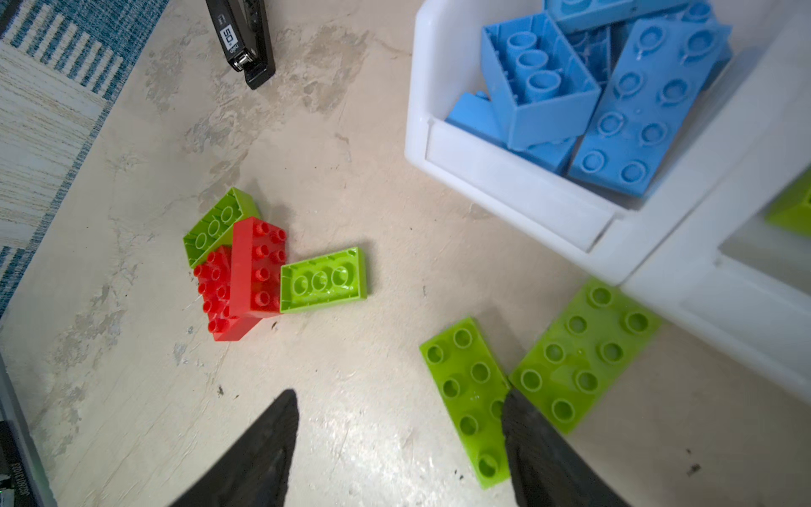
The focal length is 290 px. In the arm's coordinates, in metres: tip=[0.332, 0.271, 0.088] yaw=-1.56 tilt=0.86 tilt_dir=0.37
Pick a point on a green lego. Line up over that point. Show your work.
Green lego: pixel (471, 381)
Spot straight below the gripper: (436, 393)
Gap right in the image ≈ 0.017 m
Gap up in the image ≈ 0.006 m
Image right, in the arm's axes = (cos(yaw), sin(yaw)) = (cos(-1.56), sin(-1.56)) = (0.011, -1.000)
Image up, in the arm's axes = (-sin(yaw), cos(yaw)) = (1.000, 0.011)
Move = gap right × image right + gap up × image up = 0.017 × (0.011, -1.000) + 0.006 × (1.000, 0.011) = (0.006, -0.017) m
Goal = tip + move = (0.332, 0.271) + (0.006, -0.017) = (0.338, 0.254) m
Length of the move = √(0.006² + (-0.017)²) = 0.018 m
Already lined up (within 0.02 m)? 0.018 < 0.02, so yes
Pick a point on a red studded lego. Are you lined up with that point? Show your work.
Red studded lego: pixel (257, 254)
Spot straight below the gripper: (436, 393)
Gap right in the image ≈ -0.121 m
Gap up in the image ≈ 0.079 m
Image right, in the arm's axes = (cos(yaw), sin(yaw)) = (cos(-1.56), sin(-1.56)) = (0.011, -1.000)
Image up, in the arm's axes = (-sin(yaw), cos(yaw)) = (1.000, 0.011)
Move = gap right × image right + gap up × image up = -0.121 × (0.011, -1.000) + 0.079 × (1.000, 0.011) = (0.078, 0.122) m
Goal = tip + move = (0.332, 0.271) + (0.078, 0.122) = (0.410, 0.393) m
Length of the move = √(0.078² + 0.122²) = 0.145 m
Lined up (within 0.02 m)? 0.145 ≥ 0.02, so no
